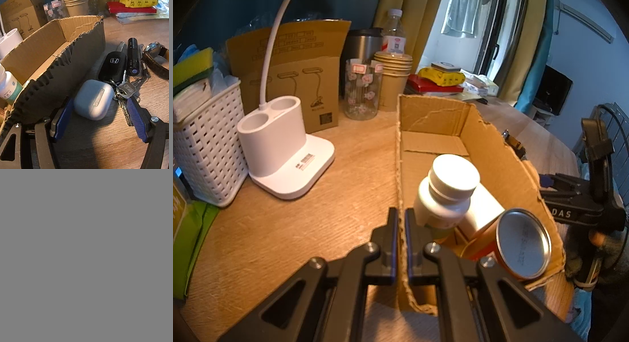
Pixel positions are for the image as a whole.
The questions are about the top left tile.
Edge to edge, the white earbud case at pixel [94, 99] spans 4.4 cm.
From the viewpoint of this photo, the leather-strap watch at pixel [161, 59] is 18.1 cm away.
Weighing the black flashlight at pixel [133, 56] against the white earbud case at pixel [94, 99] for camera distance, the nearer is the white earbud case.
